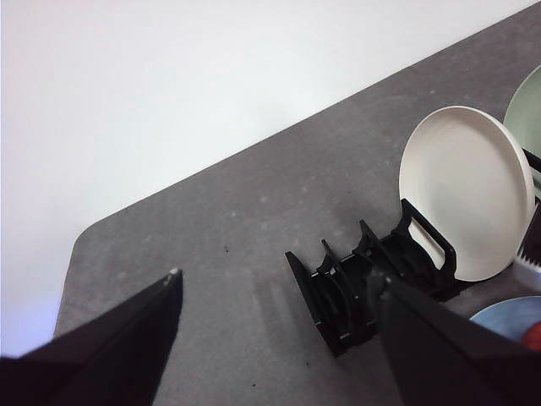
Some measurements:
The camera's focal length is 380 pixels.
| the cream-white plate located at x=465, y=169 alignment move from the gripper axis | 22.1 centimeters to the right, 4.9 centimeters down |
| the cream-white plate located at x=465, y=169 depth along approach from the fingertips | 32.2 centimeters |
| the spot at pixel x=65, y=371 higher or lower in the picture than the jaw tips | lower |
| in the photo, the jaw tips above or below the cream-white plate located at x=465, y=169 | below |
